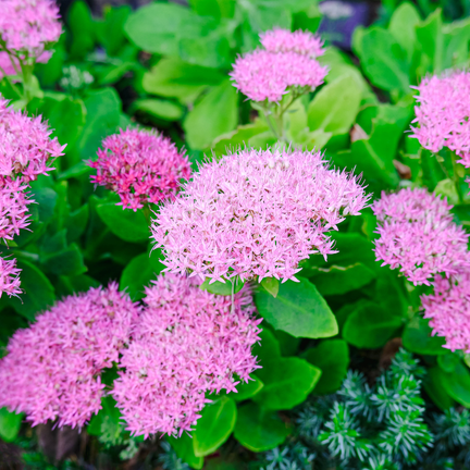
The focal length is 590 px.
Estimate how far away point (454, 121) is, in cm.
33.1
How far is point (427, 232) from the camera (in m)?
0.34
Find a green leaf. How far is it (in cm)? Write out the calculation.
Pixel: (297, 310)
Edges: (255, 294), (337, 325)
Size in the image = sqrt((337 - 255)**2 + (325 - 294)**2) = 88 px
True size ~ 5.0 cm
Depth = focal length * true size / size in the image = 590 * 5.0 / 88 = 33.5 cm
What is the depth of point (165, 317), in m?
0.34
